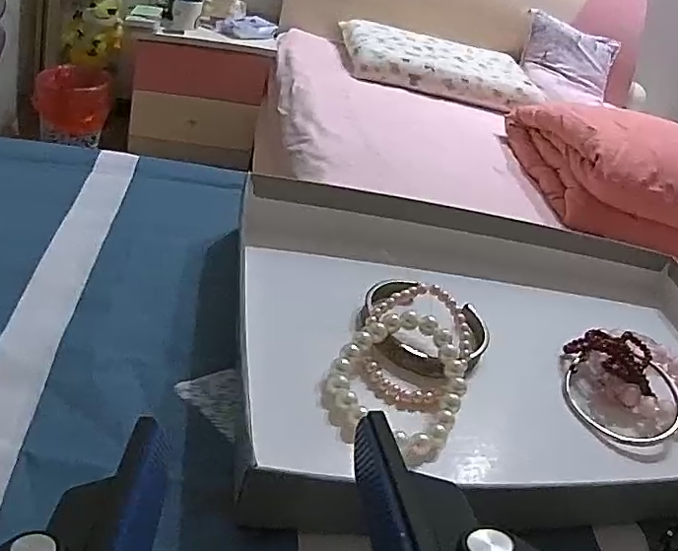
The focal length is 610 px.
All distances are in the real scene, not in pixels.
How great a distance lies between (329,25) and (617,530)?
2.09m

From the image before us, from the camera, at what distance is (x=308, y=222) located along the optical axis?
1.146 ft

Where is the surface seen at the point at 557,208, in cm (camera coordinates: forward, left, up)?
(134.1, -50.8, 15.3)

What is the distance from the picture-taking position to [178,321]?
0.893 ft

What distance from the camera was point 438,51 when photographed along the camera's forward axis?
6.288 ft

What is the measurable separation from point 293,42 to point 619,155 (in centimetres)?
116.4

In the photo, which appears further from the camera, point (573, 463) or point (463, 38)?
point (463, 38)

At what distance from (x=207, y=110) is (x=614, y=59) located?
1630 millimetres

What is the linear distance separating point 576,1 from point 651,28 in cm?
46.0

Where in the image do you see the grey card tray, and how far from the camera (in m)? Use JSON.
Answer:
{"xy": [510, 497], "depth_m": 0.197}

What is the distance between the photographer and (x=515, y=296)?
36.5cm

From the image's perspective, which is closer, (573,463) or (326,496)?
(326,496)

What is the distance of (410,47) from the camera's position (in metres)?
1.85

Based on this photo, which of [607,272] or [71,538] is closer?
[71,538]

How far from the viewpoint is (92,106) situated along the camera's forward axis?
5.786 ft

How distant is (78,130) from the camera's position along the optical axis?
1759mm

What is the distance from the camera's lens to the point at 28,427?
0.653 feet

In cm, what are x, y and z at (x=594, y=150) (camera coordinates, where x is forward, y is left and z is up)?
(121.8, -55.9, 26.7)
